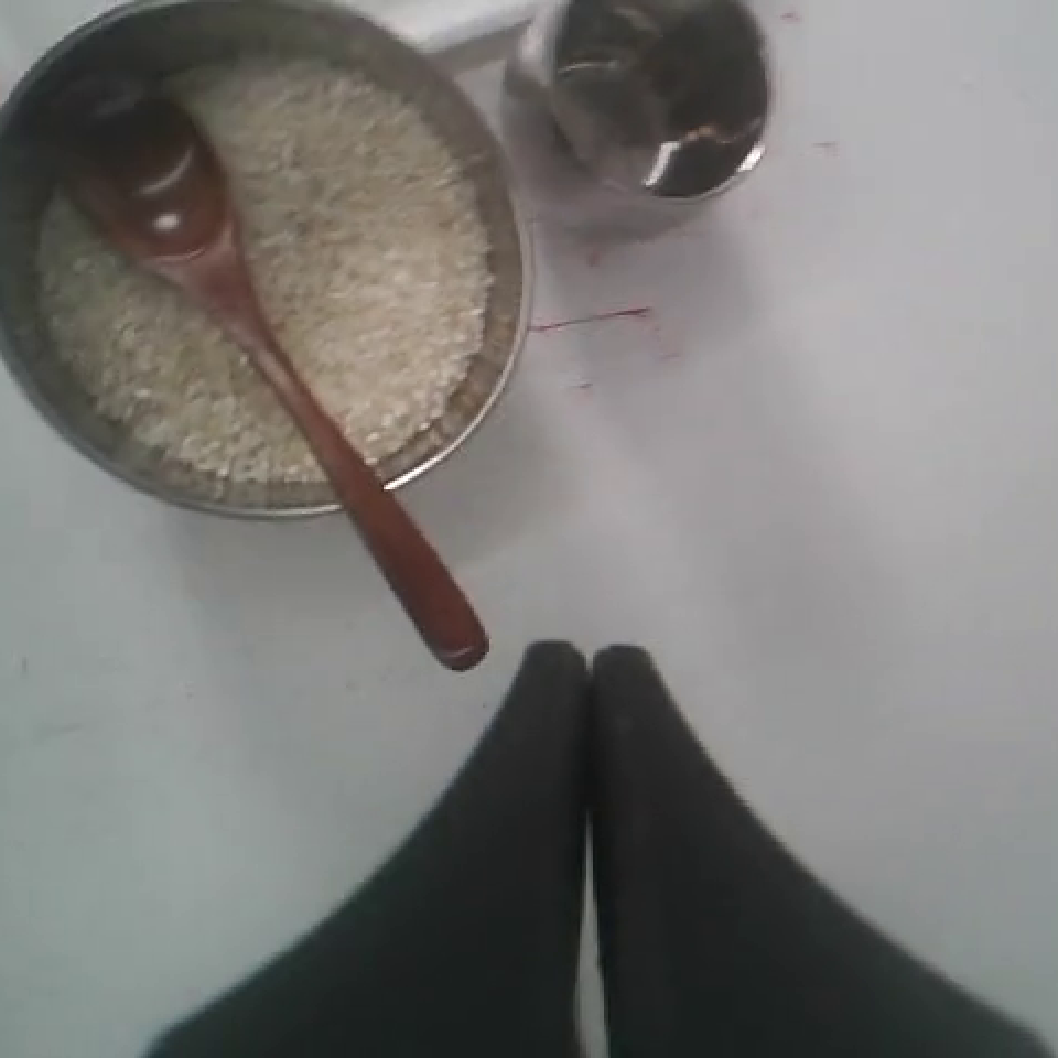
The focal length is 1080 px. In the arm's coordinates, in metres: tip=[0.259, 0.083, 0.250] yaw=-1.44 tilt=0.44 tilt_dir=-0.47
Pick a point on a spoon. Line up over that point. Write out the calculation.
Spoon: at (144, 175)
Going straight down, the gripper lands at: (405, 592)
Gap right in the image ≈ -0.068 m
Gap up in the image ≈ 0.109 m
Image right, in the arm's axes = (cos(yaw), sin(yaw)) = (cos(-1.44), sin(-1.44)) = (0.130, -0.991)
Image up, in the arm's axes = (-sin(yaw), cos(yaw)) = (0.991, 0.130)
Move = gap right × image right + gap up × image up = -0.068 × (0.130, -0.991) + 0.109 × (0.991, 0.130) = (0.099, 0.082) m
Goal = tip + move = (0.259, 0.083) + (0.099, 0.082) = (0.358, 0.165) m
Length of the move = √(0.099² + 0.082²) = 0.129 m
Lined up to begin with (within 0.02 m)? 0.129 ≥ 0.02, so no
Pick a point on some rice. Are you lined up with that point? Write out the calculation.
Rice: at (360, 219)
Going straight down, the gripper lands at: (405, 592)
Gap right in the image ≈ -0.012 m
Gap up in the image ≈ 0.105 m
Image right, in the arm's axes = (cos(yaw), sin(yaw)) = (cos(-1.44), sin(-1.44)) = (0.130, -0.991)
Image up, in the arm's axes = (-sin(yaw), cos(yaw)) = (0.991, 0.130)
Move = gap right × image right + gap up × image up = -0.012 × (0.130, -0.991) + 0.105 × (0.991, 0.130) = (0.102, 0.026) m
Goal = tip + move = (0.259, 0.083) + (0.102, 0.026) = (0.361, 0.109) m
Length of the move = √(0.102² + 0.026²) = 0.105 m
Lined up (within 0.02 m)? 0.105 ≥ 0.02, so no
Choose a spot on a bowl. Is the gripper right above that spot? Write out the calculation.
Bowl: at (148, 38)
Going straight down, the gripper lands at: (405, 592)
Gap right in the image ≈ -0.066 m
Gap up in the image ≈ 0.140 m
Image right, in the arm's axes = (cos(yaw), sin(yaw)) = (cos(-1.44), sin(-1.44)) = (0.130, -0.991)
Image up, in the arm's axes = (-sin(yaw), cos(yaw)) = (0.991, 0.130)
Move = gap right × image right + gap up × image up = -0.066 × (0.130, -0.991) + 0.140 × (0.991, 0.130) = (0.130, 0.084) m
Goal = tip + move = (0.259, 0.083) + (0.130, 0.084) = (0.389, 0.167) m
Length of the move = √(0.130² + 0.084²) = 0.155 m
Lined up (within 0.02 m)? 0.155 ≥ 0.02, so no
